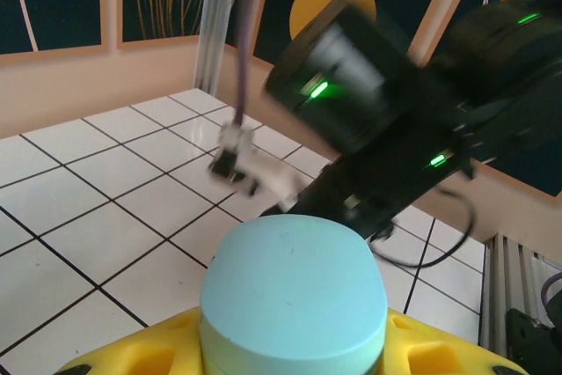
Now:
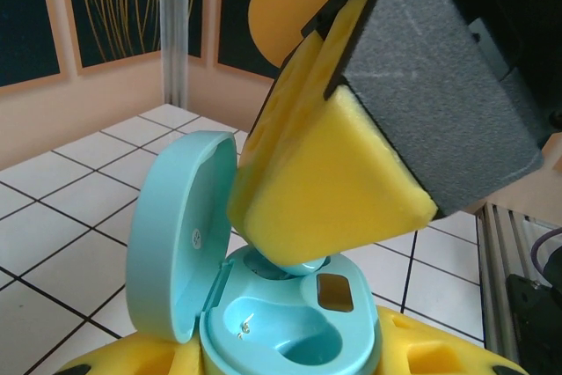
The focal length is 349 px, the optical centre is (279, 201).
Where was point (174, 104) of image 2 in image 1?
[204, 89]
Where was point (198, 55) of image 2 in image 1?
[234, 44]
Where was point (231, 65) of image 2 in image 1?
[265, 59]
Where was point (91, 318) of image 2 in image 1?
[102, 287]
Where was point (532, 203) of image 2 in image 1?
[543, 240]
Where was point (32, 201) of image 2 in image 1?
[58, 165]
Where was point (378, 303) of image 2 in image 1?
hidden
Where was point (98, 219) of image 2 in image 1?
[119, 192]
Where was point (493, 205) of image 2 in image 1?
[504, 237]
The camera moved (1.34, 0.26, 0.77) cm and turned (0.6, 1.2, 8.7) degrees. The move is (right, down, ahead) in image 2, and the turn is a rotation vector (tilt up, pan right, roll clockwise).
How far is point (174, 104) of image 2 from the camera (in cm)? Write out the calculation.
In image 1: (204, 89)
Lens distortion: small
Corrected for the turn = (204, 89) rotated by (-0.6, -1.2, -8.7) degrees = (181, 106)
Shift in x = 181 - 174 = 7 px, too small to triangulate
Estimated depth ≈ 83.8 cm
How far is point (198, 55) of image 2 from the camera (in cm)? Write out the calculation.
In image 1: (234, 44)
Lens distortion: small
Corrected for the turn = (234, 44) rotated by (-0.6, -1.2, -8.7) degrees = (204, 57)
Shift in x = 204 - 198 = 6 px, too small to triangulate
Estimated depth ≈ 77.9 cm
